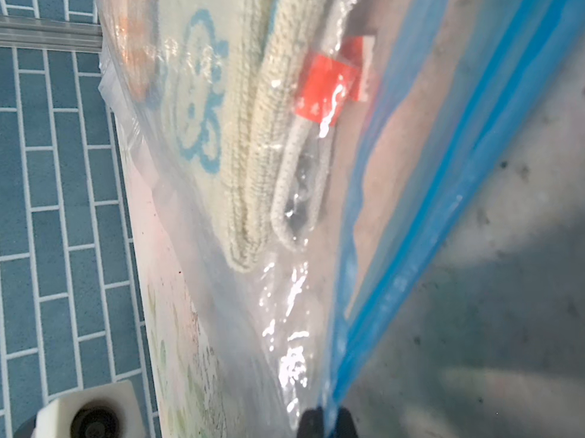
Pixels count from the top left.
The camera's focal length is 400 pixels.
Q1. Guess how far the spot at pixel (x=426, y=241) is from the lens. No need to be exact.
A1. That's 4 inches.

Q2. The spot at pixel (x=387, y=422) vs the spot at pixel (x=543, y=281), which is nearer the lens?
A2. The spot at pixel (x=543, y=281) is in front.

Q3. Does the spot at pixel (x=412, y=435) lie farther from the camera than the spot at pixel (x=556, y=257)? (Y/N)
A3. Y

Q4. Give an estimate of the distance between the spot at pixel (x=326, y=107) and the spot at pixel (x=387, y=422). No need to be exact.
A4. The distance is about 3 inches.

